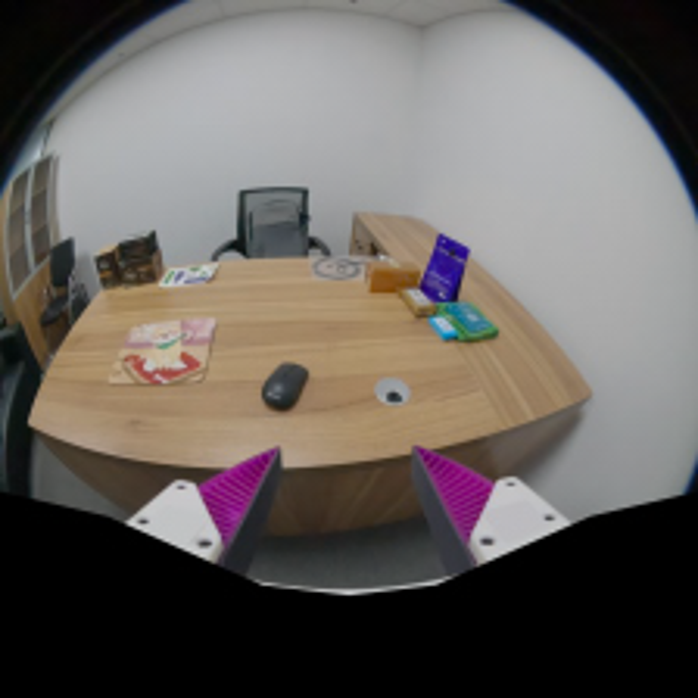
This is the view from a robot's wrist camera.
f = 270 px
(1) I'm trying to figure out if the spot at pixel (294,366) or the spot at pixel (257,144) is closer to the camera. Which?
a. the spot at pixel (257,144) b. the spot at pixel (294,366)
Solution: b.
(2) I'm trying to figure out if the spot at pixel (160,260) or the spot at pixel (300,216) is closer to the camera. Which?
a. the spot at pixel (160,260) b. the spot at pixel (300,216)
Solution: a.
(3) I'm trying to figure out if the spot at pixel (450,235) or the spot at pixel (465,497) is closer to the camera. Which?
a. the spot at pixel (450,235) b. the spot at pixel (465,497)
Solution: b.
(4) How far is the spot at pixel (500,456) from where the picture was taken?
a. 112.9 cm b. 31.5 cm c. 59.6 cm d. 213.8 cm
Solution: c.
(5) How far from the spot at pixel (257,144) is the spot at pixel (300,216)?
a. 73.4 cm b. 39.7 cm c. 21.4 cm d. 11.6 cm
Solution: a.
